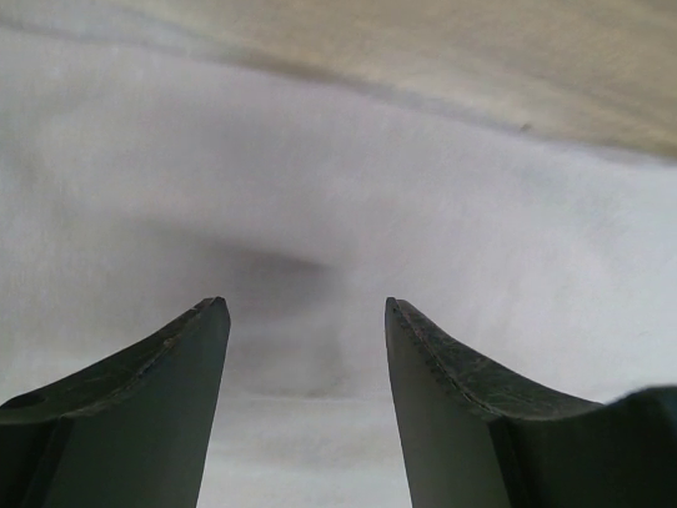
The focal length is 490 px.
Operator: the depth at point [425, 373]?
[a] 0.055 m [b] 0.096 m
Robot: b
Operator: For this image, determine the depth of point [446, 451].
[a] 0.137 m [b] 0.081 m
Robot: b
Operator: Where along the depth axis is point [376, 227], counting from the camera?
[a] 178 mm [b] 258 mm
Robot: a
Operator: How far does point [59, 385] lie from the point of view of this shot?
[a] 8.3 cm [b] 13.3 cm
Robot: a
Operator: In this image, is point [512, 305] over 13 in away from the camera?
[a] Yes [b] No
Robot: b
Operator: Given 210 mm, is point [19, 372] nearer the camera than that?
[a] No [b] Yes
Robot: b
